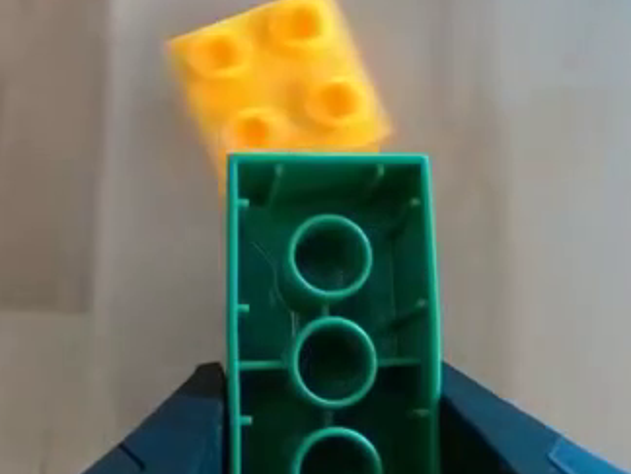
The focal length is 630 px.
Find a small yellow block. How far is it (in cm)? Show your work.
Position in the image: (279, 59)
Opposite edges: (198, 122), (360, 61)
Size in pixels = √((360 - 198)² + (122 - 61)²) = 173 px
True size ≈ 3.3 cm
Depth = focal length · true size / size in pixels = 630 · 3.3 / 173 = 12.0 cm
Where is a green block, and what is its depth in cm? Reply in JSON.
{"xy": [332, 426], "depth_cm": 9.1}
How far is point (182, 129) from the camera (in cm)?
13.6
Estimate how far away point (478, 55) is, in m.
0.14
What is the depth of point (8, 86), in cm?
13.5
